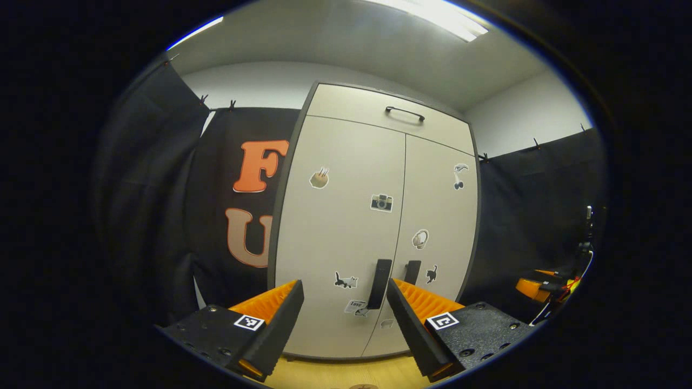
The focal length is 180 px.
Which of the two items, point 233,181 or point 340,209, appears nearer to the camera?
point 340,209

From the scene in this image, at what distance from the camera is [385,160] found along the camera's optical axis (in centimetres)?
38.0

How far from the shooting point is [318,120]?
0.38 m

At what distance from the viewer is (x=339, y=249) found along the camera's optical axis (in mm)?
344

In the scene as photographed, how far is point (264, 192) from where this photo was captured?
68.7cm

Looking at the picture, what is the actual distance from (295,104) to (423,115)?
1112mm

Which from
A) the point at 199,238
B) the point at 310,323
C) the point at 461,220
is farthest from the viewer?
the point at 199,238

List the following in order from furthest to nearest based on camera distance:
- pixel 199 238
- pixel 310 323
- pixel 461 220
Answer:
pixel 199 238 > pixel 461 220 > pixel 310 323

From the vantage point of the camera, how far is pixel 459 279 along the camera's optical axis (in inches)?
14.29

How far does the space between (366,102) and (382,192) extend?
28.2cm

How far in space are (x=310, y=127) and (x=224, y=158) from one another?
55.9 cm

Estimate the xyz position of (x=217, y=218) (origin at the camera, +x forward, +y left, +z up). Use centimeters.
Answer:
(61.9, 57.4, -10.6)

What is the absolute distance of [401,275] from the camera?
34.5 centimetres

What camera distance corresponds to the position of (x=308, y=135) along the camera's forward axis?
369 mm

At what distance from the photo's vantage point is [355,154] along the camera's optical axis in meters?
0.37

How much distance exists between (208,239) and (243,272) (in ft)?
0.78

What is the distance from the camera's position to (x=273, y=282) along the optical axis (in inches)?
12.34

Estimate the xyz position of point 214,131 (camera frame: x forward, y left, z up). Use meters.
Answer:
(0.641, 0.667, 0.384)

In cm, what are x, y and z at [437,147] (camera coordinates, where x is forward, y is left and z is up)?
(39.2, -24.3, 14.8)

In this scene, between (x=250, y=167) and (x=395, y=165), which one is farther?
(x=250, y=167)

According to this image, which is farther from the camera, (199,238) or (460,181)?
(199,238)

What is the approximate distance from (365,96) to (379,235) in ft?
1.37

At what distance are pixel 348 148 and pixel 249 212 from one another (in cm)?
54.7
